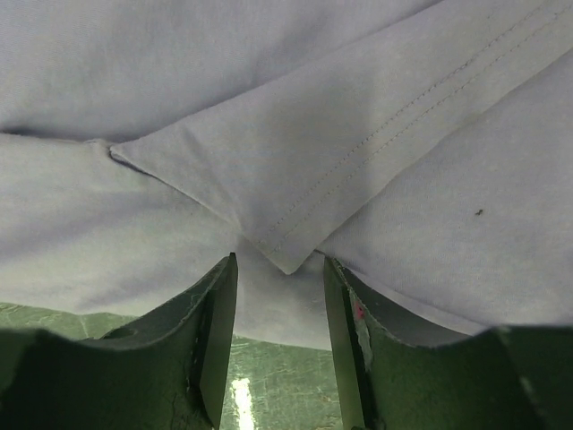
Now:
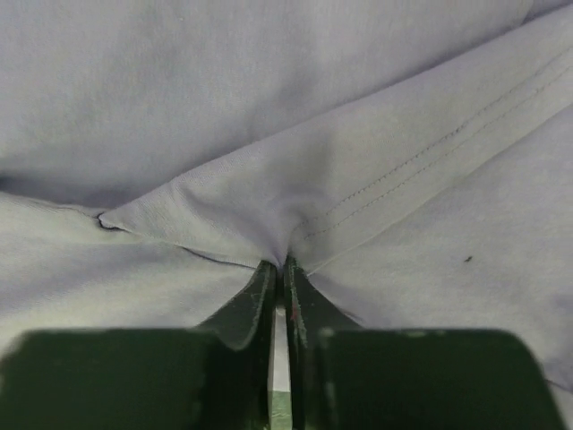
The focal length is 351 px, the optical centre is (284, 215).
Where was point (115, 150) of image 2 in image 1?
[125, 101]
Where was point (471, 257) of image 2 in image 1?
[482, 210]
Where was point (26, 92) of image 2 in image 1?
[43, 46]
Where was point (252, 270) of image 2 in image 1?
[256, 224]
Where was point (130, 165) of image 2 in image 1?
[139, 116]
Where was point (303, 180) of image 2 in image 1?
[308, 129]
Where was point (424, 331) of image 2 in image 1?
on the gripper
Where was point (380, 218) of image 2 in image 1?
[385, 168]
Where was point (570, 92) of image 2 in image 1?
out of view
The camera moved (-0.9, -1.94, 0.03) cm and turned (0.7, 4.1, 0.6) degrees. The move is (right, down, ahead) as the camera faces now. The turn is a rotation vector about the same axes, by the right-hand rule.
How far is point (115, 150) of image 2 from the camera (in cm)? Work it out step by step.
In image 1: (125, 101)
Lens distortion: small
Corrected for the turn = (125, 101) rotated by (-0.7, -4.1, -0.6) degrees = (93, 104)
Parallax in y = 104 - 150 = -46 px
Pixels from centre = 104 - 215 = -111 px
Depth = (focal length * move down - pixels from centre * move ahead) / parallax = (351 * (-1.94) - (-111) * 0.03) / (-46) = (-680.94 - (-3.33)) / (-46) = -677.61 / (-46) = 14.7 cm
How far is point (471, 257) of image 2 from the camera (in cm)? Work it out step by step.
In image 1: (482, 210)
Lens distortion: small
Corrected for the turn = (482, 210) rotated by (-0.7, -4.1, -0.6) degrees = (450, 213)
Parallax in y = 213 - 257 = -44 px
Pixels from centre = 213 - 215 = -2 px
Depth = (focal length * move down - pixels from centre * move ahead) / parallax = (351 * (-1.94) - (-2) * 0.03) / (-44) = (-680.94 - (-0.06)) / (-44) = -680.88 / (-44) = 15.5 cm
